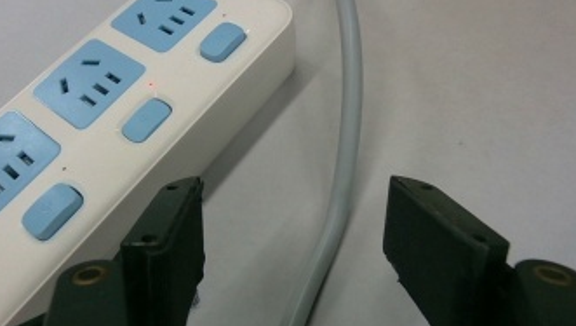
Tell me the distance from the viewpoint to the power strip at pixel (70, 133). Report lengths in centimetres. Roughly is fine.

roughly 13 centimetres

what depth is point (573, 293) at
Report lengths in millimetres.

roughly 63 millimetres

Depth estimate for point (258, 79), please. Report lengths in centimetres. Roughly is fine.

roughly 15 centimetres

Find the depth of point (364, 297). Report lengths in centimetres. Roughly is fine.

roughly 13 centimetres

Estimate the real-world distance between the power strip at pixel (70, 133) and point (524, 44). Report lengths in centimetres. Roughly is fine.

roughly 19 centimetres

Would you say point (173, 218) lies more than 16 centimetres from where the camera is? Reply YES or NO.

NO

